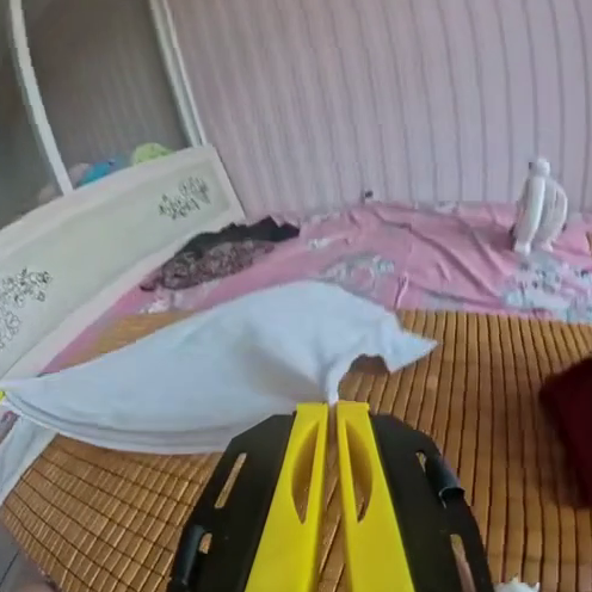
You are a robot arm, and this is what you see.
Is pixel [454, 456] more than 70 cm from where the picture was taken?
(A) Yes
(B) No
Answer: (B) No
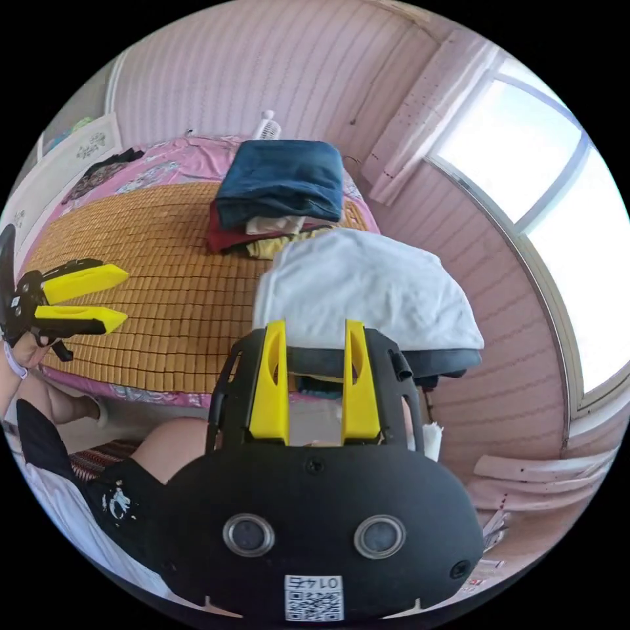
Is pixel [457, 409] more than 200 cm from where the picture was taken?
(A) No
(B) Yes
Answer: (A) No
